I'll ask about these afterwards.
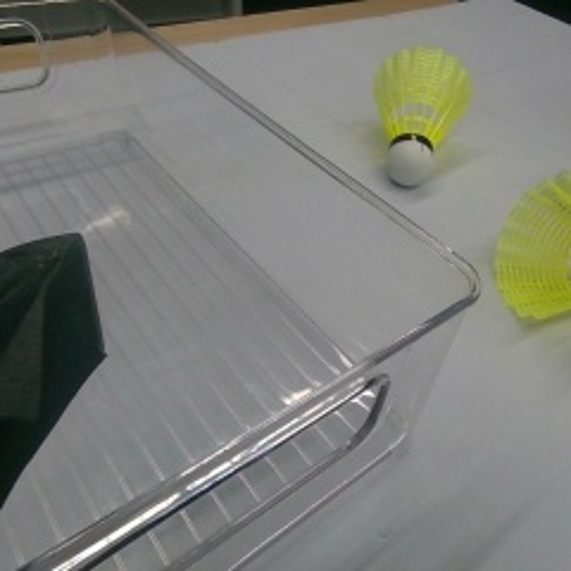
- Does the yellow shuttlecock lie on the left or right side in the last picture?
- right
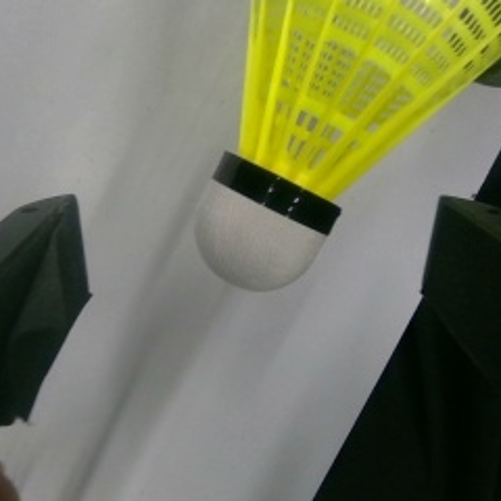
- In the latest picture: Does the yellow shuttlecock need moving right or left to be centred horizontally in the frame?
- left
